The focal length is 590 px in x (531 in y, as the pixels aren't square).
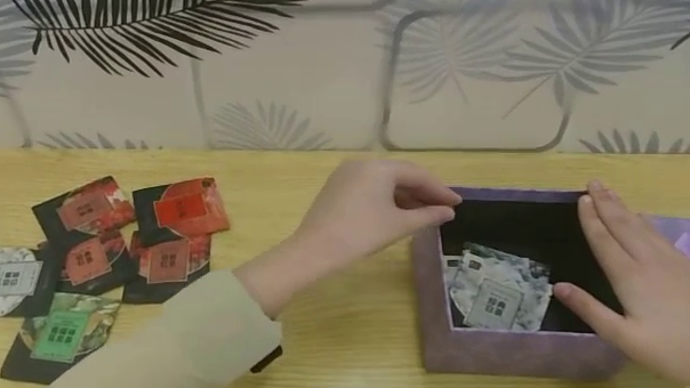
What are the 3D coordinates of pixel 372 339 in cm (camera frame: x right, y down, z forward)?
(2.2, 13.8, 52.2)

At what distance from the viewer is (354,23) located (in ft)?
1.77

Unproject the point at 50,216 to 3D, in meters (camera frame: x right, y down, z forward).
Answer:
(-0.304, 0.026, 0.583)

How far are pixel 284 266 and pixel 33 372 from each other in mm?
265

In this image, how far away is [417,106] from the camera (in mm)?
626

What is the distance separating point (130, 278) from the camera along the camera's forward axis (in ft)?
1.79

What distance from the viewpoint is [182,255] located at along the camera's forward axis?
56.1 cm

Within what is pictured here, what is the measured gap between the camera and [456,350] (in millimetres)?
477

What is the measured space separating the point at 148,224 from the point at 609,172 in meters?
0.50

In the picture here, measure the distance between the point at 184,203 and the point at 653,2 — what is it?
48.0 cm

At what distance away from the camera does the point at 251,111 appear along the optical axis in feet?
2.02

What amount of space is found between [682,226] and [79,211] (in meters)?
0.58

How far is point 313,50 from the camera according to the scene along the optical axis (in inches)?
21.99

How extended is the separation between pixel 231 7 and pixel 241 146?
186 mm

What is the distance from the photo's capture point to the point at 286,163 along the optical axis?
0.65m

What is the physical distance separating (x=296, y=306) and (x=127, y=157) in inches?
10.99

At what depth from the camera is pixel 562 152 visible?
0.69 meters

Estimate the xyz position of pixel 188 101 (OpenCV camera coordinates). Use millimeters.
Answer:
(-165, -108, 603)
